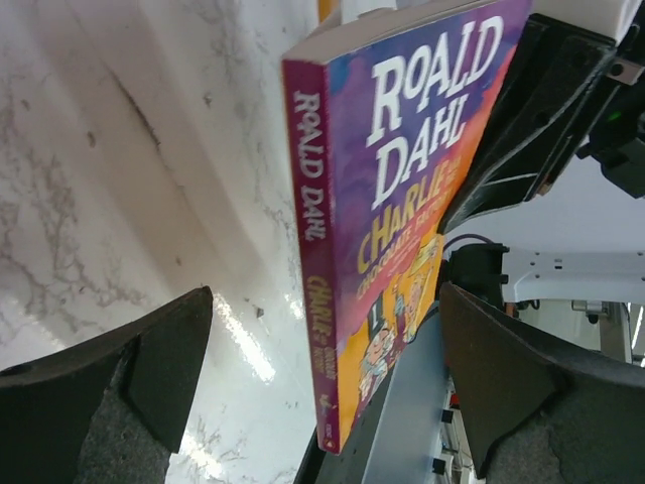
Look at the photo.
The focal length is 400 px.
distance from fingertips to the cover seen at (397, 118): 68 millimeters.
